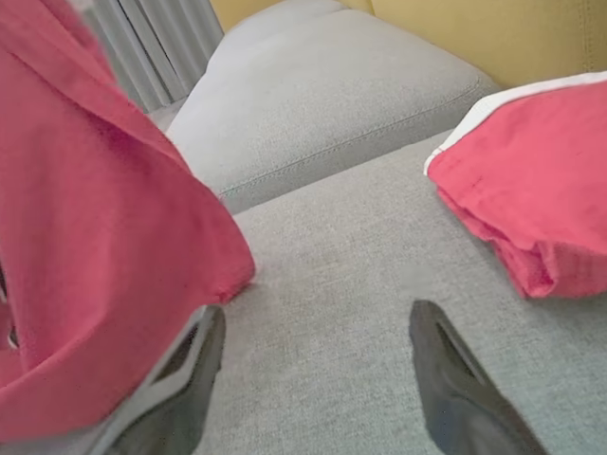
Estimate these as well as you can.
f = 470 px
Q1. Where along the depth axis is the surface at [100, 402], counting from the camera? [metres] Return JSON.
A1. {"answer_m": 0.22}

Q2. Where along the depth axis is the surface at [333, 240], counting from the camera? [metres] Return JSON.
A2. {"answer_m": 0.29}

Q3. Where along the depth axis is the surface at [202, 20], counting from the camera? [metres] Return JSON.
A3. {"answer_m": 3.38}

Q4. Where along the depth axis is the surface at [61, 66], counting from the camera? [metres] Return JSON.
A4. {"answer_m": 0.23}

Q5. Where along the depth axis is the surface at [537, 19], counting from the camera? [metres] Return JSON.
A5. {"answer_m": 0.53}

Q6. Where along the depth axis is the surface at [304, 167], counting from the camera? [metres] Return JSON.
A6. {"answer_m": 0.59}

